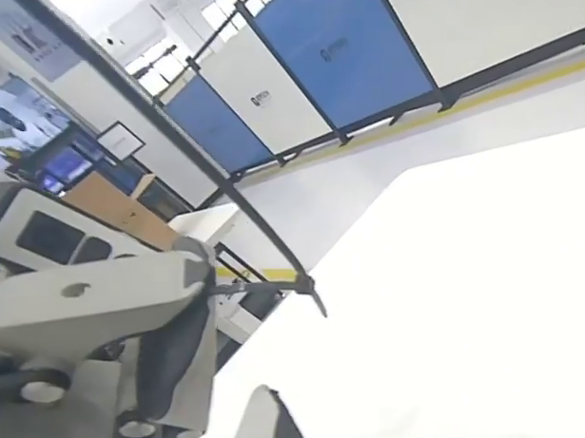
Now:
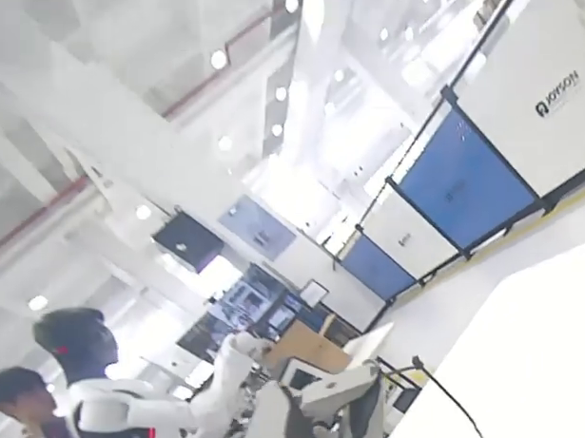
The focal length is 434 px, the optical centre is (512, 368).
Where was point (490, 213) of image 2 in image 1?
[376, 93]
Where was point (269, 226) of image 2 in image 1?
[43, 26]
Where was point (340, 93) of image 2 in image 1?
out of view
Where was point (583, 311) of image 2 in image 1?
[515, 226]
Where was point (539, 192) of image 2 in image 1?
[438, 80]
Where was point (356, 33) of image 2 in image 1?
out of view
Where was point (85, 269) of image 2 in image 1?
out of view
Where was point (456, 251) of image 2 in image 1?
[329, 129]
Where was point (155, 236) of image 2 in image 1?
out of view
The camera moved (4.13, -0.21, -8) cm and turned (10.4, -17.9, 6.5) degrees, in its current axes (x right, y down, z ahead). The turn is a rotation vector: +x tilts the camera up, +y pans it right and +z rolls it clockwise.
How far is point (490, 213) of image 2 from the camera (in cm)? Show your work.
Same point in image 1: (376, 93)
Lens distortion: too large to triangulate
Depth by eye ≈ 347.8 cm
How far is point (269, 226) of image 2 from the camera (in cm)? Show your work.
Same point in image 1: (43, 26)
Lens distortion: too large to triangulate
Depth by eye ≈ 482.5 cm
